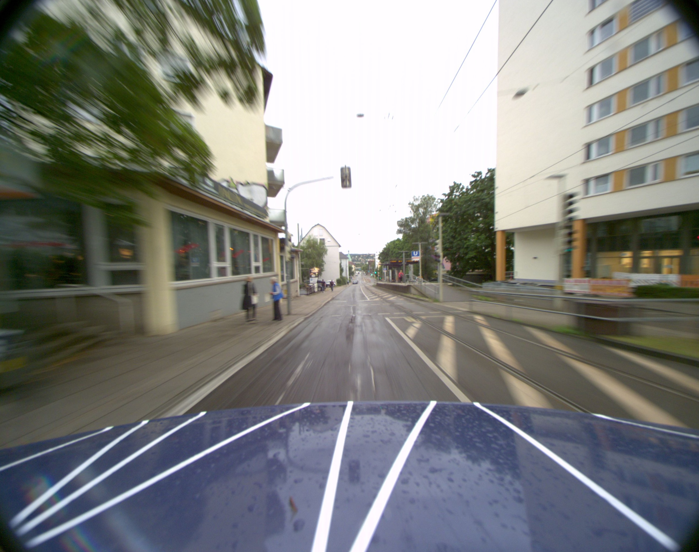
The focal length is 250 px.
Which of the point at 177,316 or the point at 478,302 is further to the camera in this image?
the point at 478,302

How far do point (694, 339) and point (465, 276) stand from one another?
130 feet

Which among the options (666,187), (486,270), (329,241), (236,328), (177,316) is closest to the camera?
(177,316)

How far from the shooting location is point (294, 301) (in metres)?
18.2

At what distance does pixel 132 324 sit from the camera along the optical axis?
6214 mm

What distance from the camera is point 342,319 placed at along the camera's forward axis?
32.5 feet

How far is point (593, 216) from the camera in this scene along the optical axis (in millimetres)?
18270

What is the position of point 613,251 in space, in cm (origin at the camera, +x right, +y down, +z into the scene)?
(2103, -222, 1969)

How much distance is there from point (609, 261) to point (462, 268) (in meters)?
16.5

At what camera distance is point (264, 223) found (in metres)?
12.6

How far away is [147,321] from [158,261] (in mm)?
1554

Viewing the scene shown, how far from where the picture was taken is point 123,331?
6.07 meters

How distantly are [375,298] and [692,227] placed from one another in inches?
856

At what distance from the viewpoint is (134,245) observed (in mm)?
6548

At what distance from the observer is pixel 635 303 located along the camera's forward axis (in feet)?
40.7

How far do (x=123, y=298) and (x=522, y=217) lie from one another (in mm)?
28171

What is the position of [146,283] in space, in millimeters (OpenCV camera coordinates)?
(-5207, 124, 6240)

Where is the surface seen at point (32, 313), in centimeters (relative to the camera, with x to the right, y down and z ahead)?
(-721, 78, 556)

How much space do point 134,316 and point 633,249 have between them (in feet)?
97.8

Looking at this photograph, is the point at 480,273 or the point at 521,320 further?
the point at 480,273

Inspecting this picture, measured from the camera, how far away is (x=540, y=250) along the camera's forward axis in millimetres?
24411

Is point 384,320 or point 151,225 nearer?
point 151,225

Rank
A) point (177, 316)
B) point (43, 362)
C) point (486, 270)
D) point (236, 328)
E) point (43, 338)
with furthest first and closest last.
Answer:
1. point (486, 270)
2. point (236, 328)
3. point (177, 316)
4. point (43, 338)
5. point (43, 362)
